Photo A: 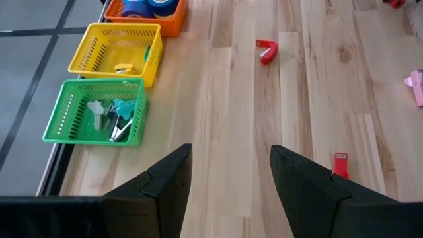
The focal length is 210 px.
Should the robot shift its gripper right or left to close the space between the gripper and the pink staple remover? Right.
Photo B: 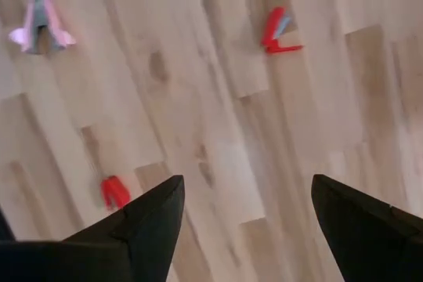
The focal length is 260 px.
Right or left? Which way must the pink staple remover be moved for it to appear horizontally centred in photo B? Right.
